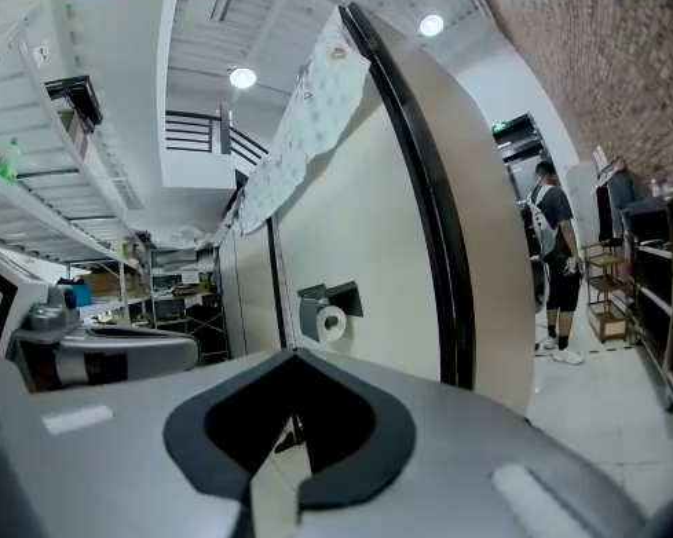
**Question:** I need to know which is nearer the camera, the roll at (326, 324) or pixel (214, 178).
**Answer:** the roll at (326, 324)

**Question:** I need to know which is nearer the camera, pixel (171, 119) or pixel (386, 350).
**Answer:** pixel (386, 350)

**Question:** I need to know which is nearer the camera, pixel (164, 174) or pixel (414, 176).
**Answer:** pixel (414, 176)

